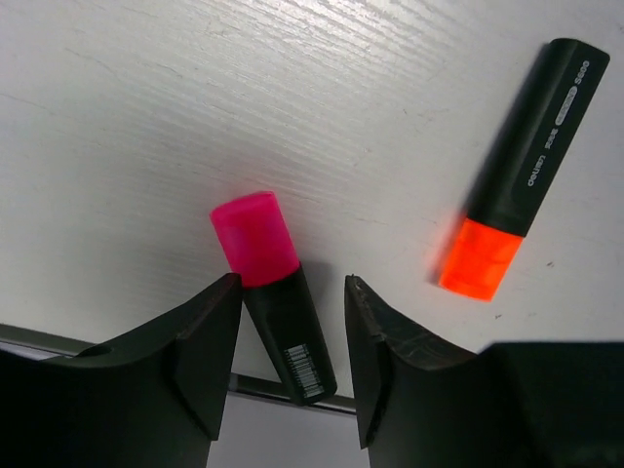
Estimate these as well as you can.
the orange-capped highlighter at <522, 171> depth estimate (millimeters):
148
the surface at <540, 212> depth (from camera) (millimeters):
172
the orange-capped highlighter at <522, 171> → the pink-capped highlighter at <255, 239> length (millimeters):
107
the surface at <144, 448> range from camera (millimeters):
68
